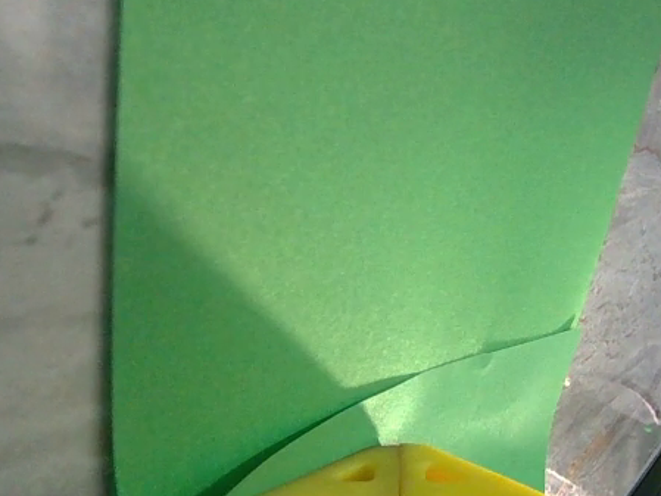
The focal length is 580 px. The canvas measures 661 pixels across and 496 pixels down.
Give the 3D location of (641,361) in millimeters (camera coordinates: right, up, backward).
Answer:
(118, -43, -207)

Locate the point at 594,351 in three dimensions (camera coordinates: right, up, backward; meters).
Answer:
(0.076, -0.030, -0.159)

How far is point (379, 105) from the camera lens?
0.066 metres

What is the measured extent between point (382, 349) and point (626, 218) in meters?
0.093

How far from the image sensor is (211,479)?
6.6cm

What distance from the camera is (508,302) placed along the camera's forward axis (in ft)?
0.342

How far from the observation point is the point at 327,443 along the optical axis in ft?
0.260

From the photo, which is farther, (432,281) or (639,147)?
(639,147)

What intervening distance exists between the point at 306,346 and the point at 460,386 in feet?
0.135

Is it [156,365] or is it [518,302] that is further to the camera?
[518,302]

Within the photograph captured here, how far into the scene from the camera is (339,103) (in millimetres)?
62

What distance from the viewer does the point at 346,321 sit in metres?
0.074

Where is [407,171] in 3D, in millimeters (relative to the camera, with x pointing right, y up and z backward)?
(10, 10, -73)

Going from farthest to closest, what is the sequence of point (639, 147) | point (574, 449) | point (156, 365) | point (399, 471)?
point (574, 449) → point (639, 147) → point (399, 471) → point (156, 365)

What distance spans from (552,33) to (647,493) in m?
0.325

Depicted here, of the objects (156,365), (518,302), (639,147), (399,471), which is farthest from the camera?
(639,147)

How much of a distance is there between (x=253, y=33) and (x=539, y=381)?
0.101 m

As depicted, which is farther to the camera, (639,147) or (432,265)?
(639,147)

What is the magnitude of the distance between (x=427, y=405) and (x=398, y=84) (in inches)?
2.11

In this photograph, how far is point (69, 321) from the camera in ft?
0.162

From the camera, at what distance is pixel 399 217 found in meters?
0.075

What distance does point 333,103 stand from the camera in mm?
61
